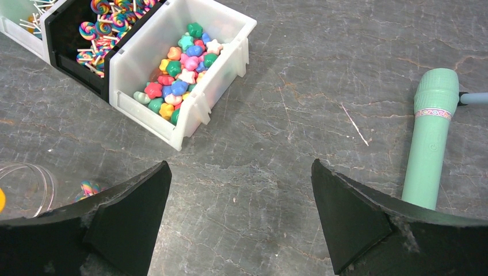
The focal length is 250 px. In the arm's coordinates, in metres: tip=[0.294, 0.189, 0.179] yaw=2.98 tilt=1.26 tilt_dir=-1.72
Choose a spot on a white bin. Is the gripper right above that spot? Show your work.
White bin: pixel (221, 86)
Going straight down, the gripper lands at: (248, 202)
Gap right in the image: about -0.034 m
Gap up in the image: about 0.152 m
Image right, in the arm's axes = (cos(yaw), sin(yaw)) = (cos(2.98), sin(2.98)) = (-0.987, 0.161)
Image up, in the arm's axes = (-sin(yaw), cos(yaw)) = (-0.161, -0.987)
Move = gap right * image right + gap up * image up = -0.034 * (-0.987, 0.161) + 0.152 * (-0.161, -0.987) = (0.009, -0.155) m
Goal = tip + move = (0.294, 0.189) + (0.009, -0.155) = (0.303, 0.034) m
Length of the move = sqrt(0.009^2 + (-0.155)^2) = 0.155 m
Lined up (within 0.02 m)? 0.155 >= 0.02, so no
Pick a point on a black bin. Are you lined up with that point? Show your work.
Black bin: pixel (63, 37)
Going straight down, the gripper lands at: (248, 202)
Gap right in the image: about -0.255 m
Gap up in the image: about 0.219 m
Image right, in the arm's axes = (cos(yaw), sin(yaw)) = (cos(2.98), sin(2.98)) = (-0.987, 0.161)
Image up, in the arm's axes = (-sin(yaw), cos(yaw)) = (-0.161, -0.987)
Move = gap right * image right + gap up * image up = -0.255 * (-0.987, 0.161) + 0.219 * (-0.161, -0.987) = (0.216, -0.257) m
Goal = tip + move = (0.294, 0.189) + (0.216, -0.257) = (0.510, -0.068) m
Length of the move = sqrt(0.216^2 + (-0.257)^2) = 0.336 m
Lined up (within 0.02 m)? 0.336 >= 0.02, so no
